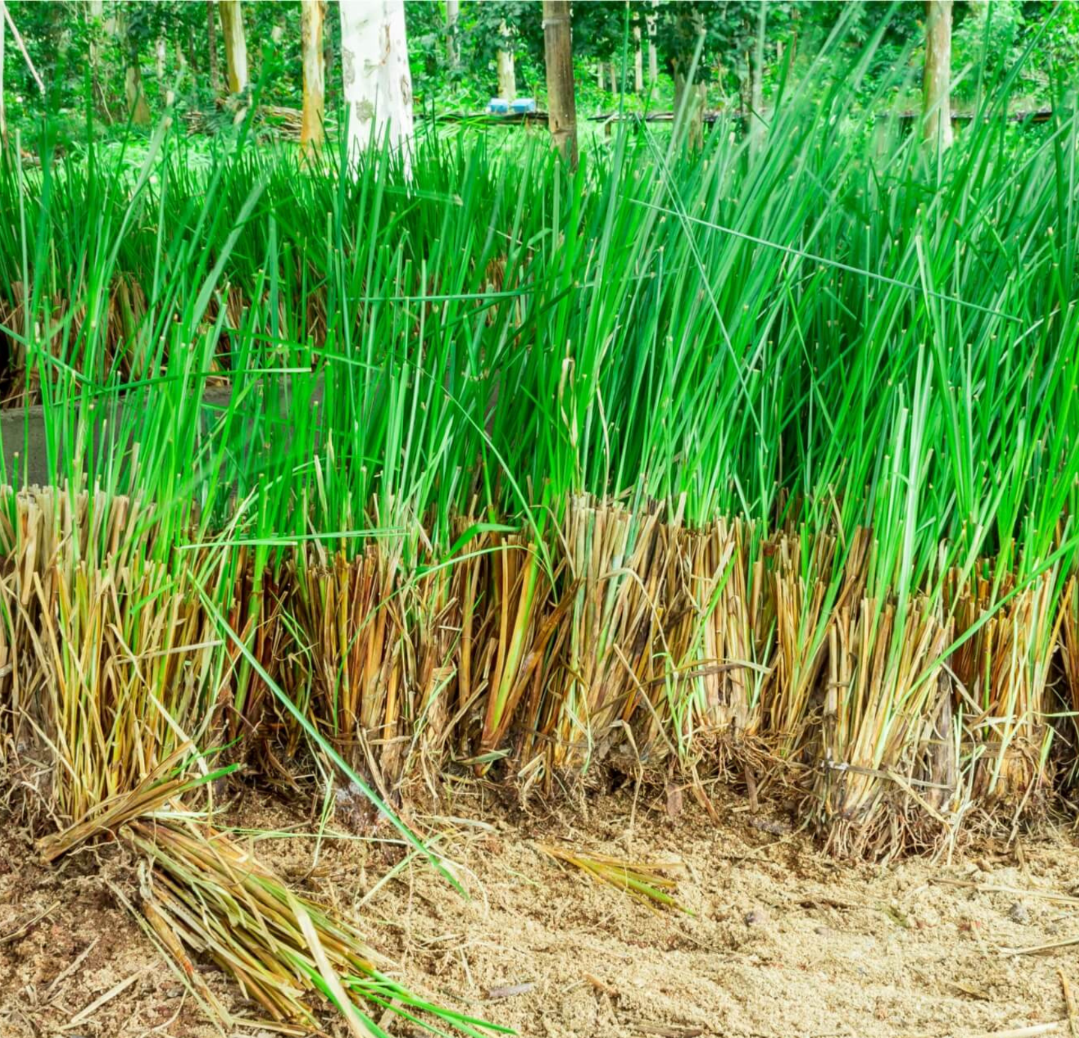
Along the camera's viewing axis, the fallen grass bundle @ (626, 875) is 1.3 m out.
Along the camera's viewing axis, the spot at (791, 146) is 1.3 m out.
Along the camera's viewing axis, the spot at (1023, 859) is 1.3 m out.
Along the camera's viewing axis, the spot at (847, 884) is 1.3 m out.
